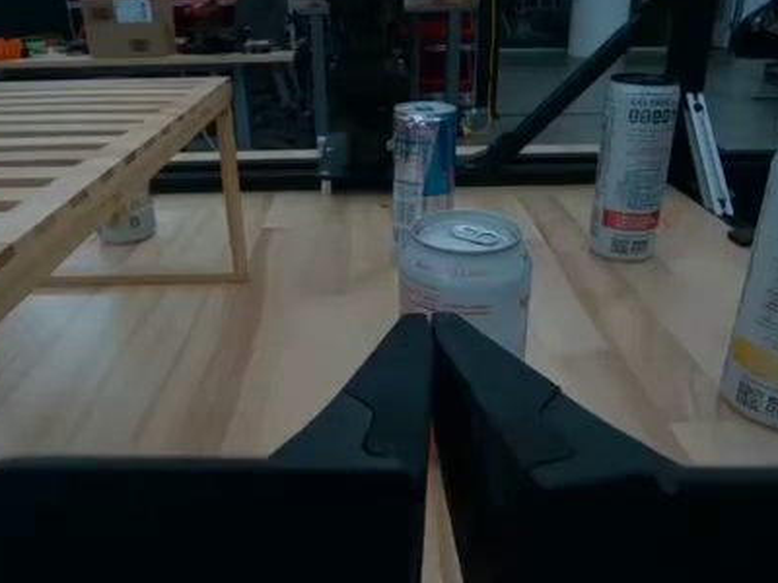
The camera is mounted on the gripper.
Turn the image upside down: which of the blue can @ column 423, row 117 or the white can @ column 465, row 265 would now appear lower?
the blue can
Reading the picture as a north-up map, is the blue can @ column 423, row 117 further north than the white can @ column 465, row 265?
yes
